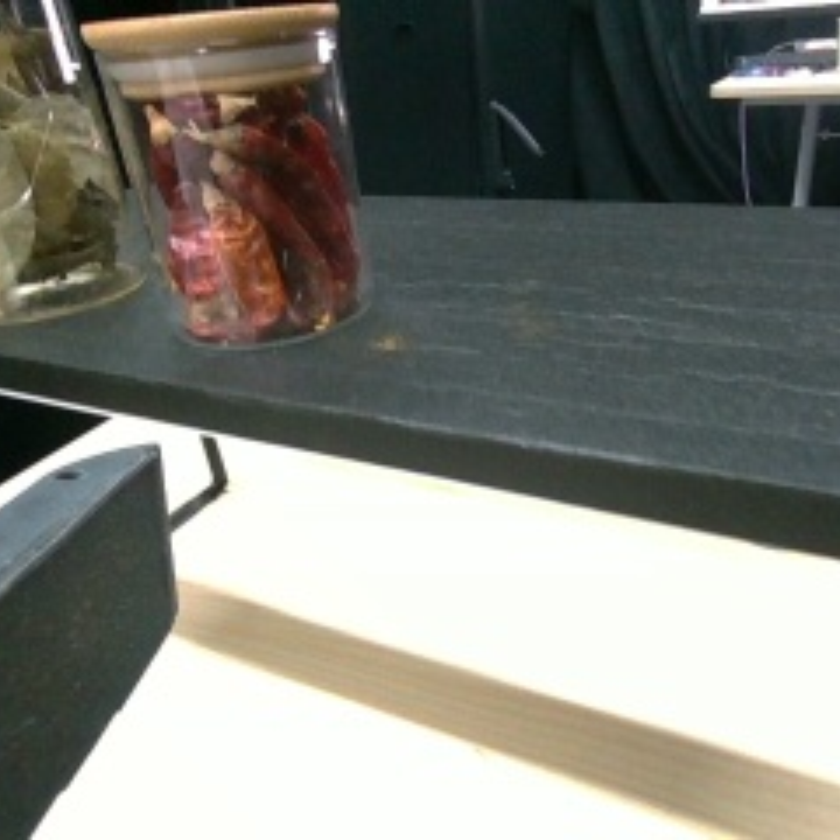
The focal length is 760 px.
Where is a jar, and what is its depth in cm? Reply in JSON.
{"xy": [222, 78], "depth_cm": 18.8}
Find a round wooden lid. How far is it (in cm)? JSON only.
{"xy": [141, 36], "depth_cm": 18.2}
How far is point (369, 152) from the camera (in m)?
1.782
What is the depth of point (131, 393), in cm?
21.6
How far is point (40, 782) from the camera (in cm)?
6.6
